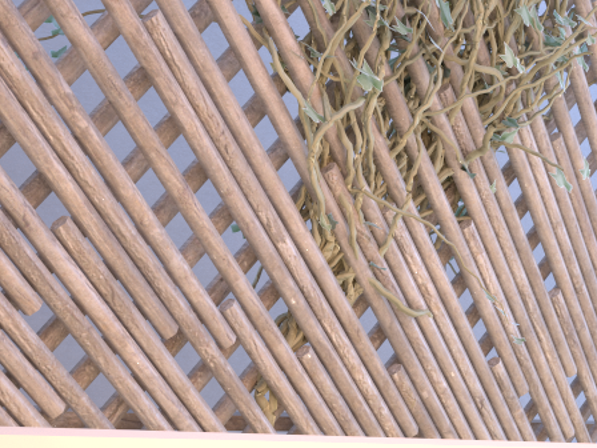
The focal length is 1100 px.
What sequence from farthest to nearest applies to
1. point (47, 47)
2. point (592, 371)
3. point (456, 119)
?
point (47, 47), point (592, 371), point (456, 119)

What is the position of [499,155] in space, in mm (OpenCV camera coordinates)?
(705, -235, 4347)

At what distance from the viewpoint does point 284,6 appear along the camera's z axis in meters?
2.18

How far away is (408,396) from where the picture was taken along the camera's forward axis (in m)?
2.34

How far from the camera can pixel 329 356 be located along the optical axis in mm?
2201

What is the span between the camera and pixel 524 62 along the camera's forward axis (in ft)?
8.60

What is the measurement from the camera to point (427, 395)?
238 cm

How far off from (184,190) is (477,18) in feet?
2.18

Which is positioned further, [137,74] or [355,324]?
[355,324]

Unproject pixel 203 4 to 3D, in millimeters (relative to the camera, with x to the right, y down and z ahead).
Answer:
(-139, -305, 2110)

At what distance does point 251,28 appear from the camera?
2131mm

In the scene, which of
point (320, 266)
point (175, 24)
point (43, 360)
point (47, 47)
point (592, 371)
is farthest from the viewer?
point (47, 47)

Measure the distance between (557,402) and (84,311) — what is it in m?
1.23

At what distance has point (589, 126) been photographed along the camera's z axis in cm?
268

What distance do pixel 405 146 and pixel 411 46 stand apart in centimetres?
17

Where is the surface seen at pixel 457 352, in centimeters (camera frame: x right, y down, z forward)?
(32, 23, 243)

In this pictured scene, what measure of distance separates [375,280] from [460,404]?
379 millimetres

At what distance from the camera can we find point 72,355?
11.3ft

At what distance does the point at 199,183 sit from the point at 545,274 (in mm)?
949

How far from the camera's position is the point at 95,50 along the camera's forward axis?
1.91 metres

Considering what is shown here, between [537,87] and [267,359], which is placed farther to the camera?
[537,87]

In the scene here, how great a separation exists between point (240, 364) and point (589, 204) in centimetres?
143

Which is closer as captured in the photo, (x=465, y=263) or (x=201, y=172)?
(x=201, y=172)
